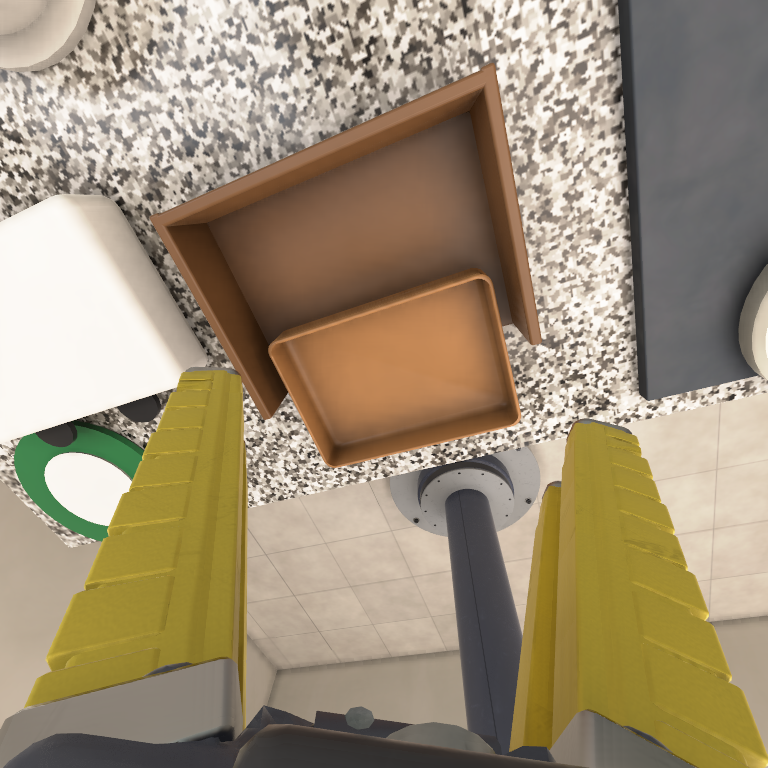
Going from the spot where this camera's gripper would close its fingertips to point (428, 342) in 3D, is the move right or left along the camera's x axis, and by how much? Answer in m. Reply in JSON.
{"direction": "right", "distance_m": 0.031}

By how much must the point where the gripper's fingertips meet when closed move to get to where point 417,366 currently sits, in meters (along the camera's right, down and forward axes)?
(0.023, -0.037, 0.170)

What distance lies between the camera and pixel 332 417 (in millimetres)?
345

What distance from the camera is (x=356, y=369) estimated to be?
320 mm

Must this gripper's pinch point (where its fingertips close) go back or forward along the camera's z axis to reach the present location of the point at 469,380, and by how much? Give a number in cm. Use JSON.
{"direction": "forward", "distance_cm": 17.2}

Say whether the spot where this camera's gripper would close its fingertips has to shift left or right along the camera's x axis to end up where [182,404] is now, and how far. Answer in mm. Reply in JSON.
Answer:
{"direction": "left", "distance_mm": 66}

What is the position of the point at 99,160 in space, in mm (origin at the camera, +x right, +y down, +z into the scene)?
(-212, -167, 269)

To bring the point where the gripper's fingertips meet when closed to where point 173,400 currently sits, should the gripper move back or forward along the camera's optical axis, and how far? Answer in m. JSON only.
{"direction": "back", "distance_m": 0.037}

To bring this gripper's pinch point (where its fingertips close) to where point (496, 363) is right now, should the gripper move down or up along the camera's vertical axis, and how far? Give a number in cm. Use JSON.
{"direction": "up", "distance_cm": 4.0}

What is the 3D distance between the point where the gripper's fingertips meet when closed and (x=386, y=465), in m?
0.241

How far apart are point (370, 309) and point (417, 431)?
129 millimetres

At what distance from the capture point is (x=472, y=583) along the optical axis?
2.983 feet

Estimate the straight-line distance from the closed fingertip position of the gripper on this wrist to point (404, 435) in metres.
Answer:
0.196

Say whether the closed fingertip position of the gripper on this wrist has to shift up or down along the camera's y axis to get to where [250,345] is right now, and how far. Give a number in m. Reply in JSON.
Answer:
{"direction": "up", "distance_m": 0.053}

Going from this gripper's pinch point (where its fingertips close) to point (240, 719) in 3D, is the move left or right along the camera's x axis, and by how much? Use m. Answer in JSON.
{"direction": "left", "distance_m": 0.027}

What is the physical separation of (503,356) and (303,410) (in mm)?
172

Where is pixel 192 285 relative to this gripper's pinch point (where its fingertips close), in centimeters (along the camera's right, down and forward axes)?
(-13.8, -9.0, 10.2)

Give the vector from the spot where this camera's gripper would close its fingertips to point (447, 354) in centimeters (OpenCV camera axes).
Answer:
(4.8, -4.7, 16.3)

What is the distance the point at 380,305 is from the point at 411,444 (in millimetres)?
128

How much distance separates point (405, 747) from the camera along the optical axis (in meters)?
0.027
